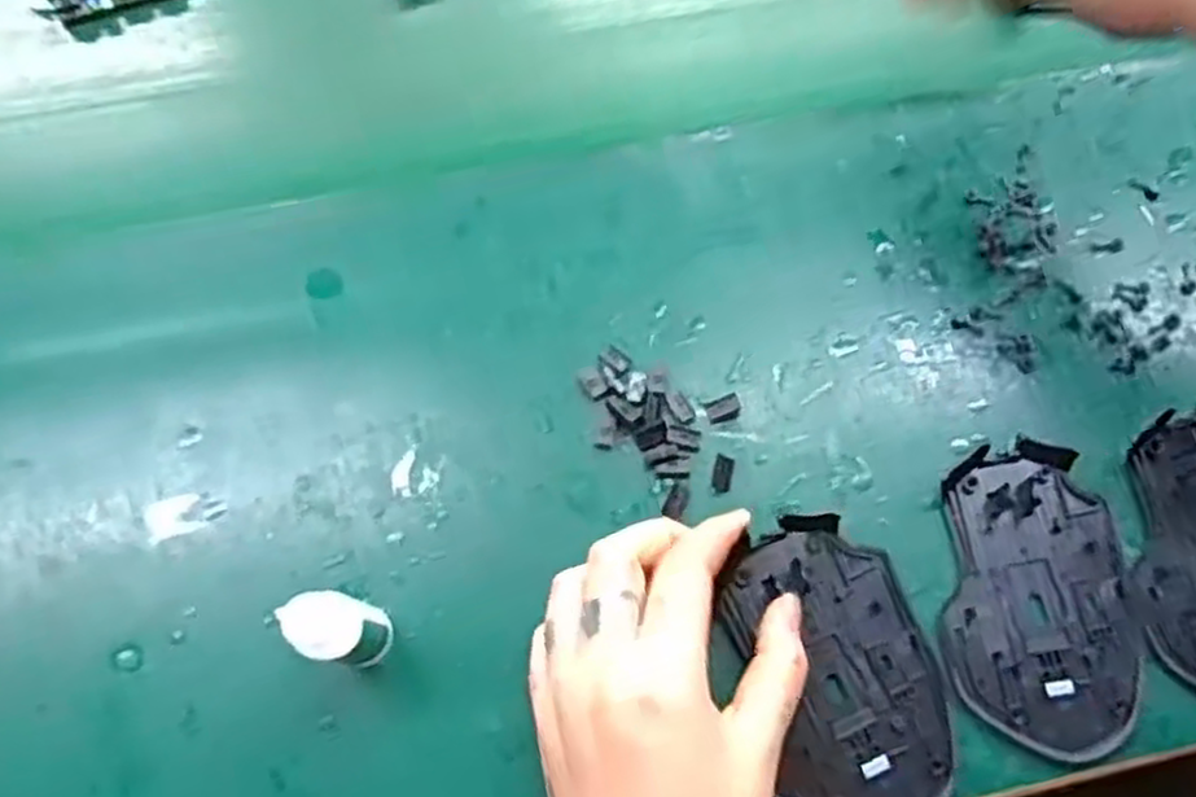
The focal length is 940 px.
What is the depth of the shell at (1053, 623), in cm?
36.3
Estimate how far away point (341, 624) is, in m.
0.317
